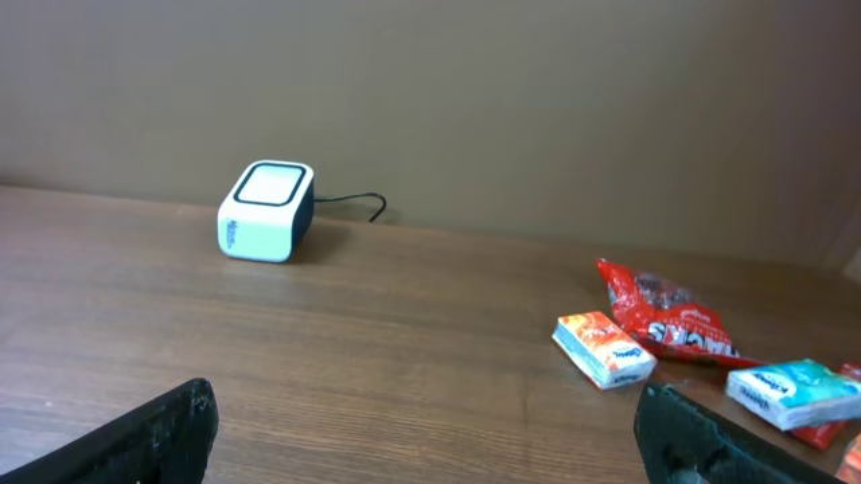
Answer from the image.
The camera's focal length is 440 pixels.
Operator: Let's figure out how wide the orange box near (602, 350) is. In m, please. Answer in JSON.
Robot: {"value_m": 0.051}
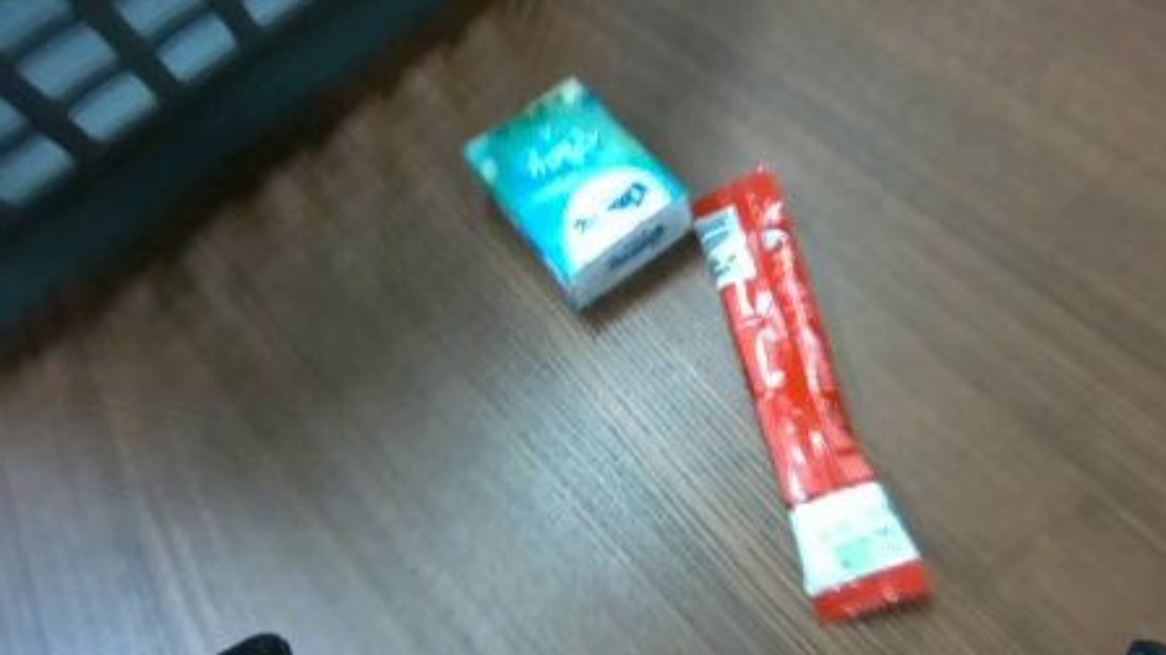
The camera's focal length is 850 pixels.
Operator: Let's figure out how wide the box is. In m, please. Answer in JSON.
Robot: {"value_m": 0.051}
